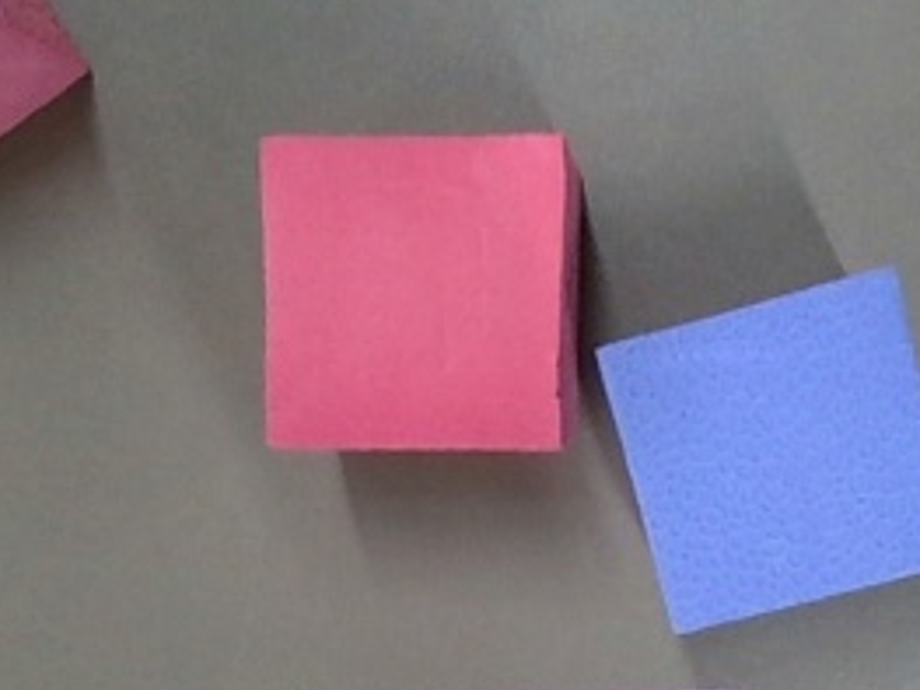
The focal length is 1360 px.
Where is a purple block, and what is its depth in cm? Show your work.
Position in the image: (781, 446)
Edges: (746, 310), (819, 595)
Apparent size = sqrt((819 - 746)**2 + (595 - 310)**2) = 294 px
True size ~ 5.8 cm
Depth = focal length * true size / apparent size = 1360 * 5.8 / 294 = 26.8 cm
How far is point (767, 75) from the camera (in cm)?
31.7
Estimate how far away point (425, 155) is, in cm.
26.3
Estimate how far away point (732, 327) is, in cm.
26.6
